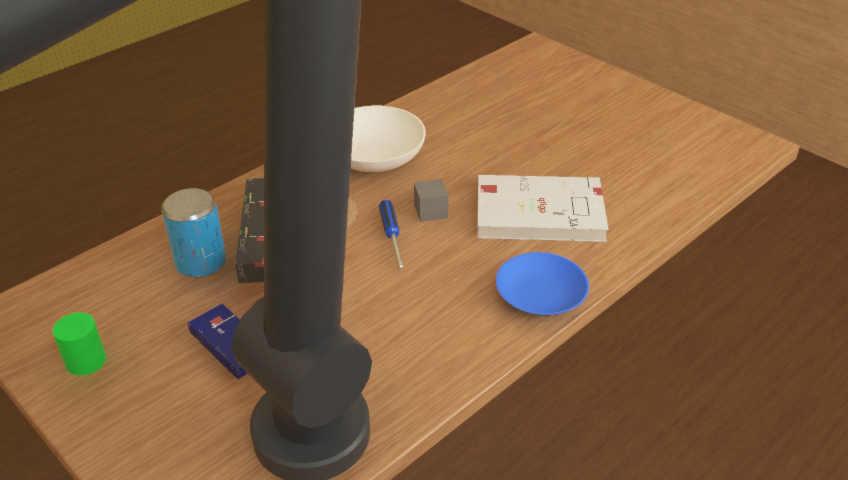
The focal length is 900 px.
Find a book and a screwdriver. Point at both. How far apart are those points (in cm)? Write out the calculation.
Book: at (541, 208), depth ~ 137.2 cm
Screwdriver: at (391, 227), depth ~ 134.2 cm
Offset in the image plane ~ 23.0 cm
Depth offset = 137.2 - 134.2 = 3.0 cm
Straight-line distance = sqrt(offset in the image plane**2 + depth offset**2) = sqrt(23.0**2 + 3.0**2) = 23.2 cm
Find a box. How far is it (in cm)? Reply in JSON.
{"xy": [251, 234], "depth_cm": 130.6}
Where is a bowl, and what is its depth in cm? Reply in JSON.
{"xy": [384, 138], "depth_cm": 155.7}
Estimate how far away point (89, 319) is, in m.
1.135
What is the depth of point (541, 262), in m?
1.290
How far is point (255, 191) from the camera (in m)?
1.387
